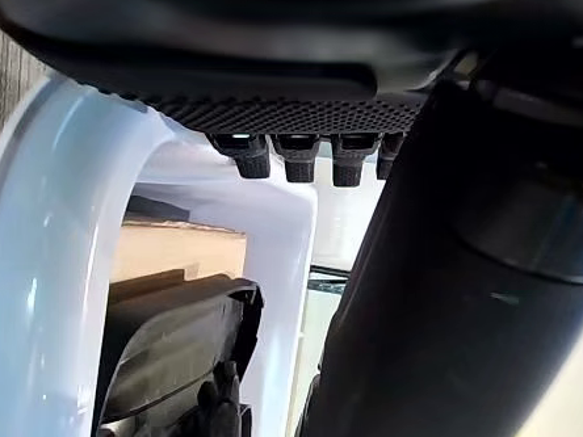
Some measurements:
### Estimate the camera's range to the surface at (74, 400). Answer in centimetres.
About 11.4 cm.

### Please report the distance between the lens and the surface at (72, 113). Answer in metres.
About 0.115 m.

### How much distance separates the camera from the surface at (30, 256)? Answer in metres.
Approximately 0.108 m.

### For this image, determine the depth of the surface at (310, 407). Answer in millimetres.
It's roughly 80 mm from the lens.

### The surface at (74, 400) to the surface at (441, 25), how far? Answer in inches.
Best guess: 4.9 in.

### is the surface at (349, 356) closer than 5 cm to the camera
No

